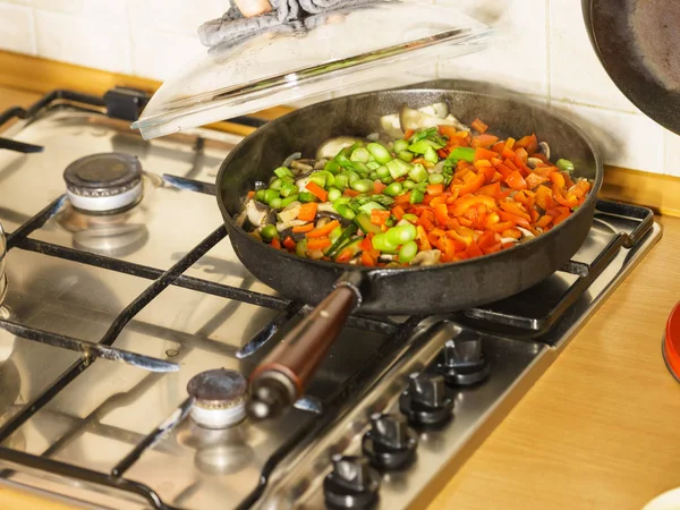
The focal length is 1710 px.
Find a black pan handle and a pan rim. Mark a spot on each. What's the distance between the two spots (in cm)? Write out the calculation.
Black pan handle: at (302, 351), depth ~ 106.0 cm
Pan rim: at (436, 265), depth ~ 116.3 cm
Offset in the image plane ~ 10.4 cm
Depth offset = 116.3 - 106.0 = 10.3 cm
Straight-line distance = sqrt(offset in the image plane**2 + depth offset**2) = sqrt(10.4**2 + 10.3**2) = 14.6 cm
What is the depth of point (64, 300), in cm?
128.7
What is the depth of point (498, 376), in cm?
116.3
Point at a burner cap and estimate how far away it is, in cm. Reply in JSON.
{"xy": [103, 181], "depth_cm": 141.0}
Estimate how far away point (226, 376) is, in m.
1.150
